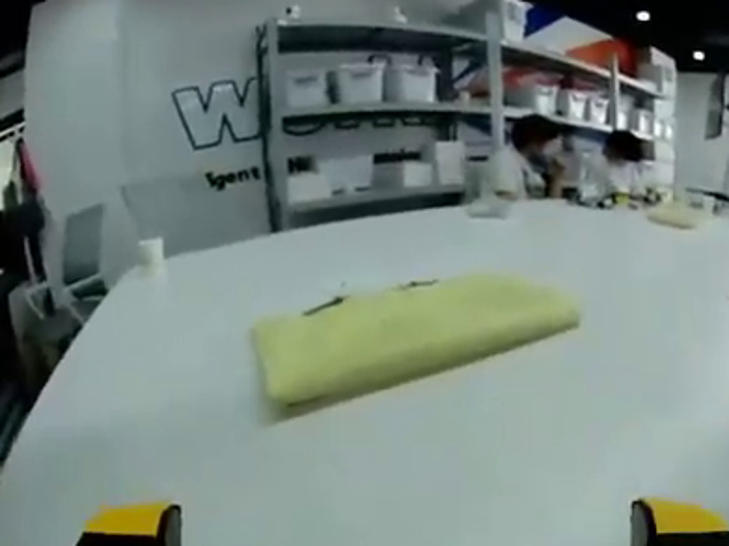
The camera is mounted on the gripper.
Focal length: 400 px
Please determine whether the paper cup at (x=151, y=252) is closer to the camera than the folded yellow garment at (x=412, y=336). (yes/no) No.
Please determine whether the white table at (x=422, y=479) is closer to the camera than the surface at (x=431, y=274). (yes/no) Yes.
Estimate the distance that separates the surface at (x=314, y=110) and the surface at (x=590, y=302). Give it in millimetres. That's roughly 1962 millimetres.
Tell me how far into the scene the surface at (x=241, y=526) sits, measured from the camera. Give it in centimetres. 20.7 centimetres from the camera.
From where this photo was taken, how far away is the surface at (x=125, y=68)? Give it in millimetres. 2032 millimetres or so.
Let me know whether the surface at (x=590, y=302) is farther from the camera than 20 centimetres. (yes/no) Yes.
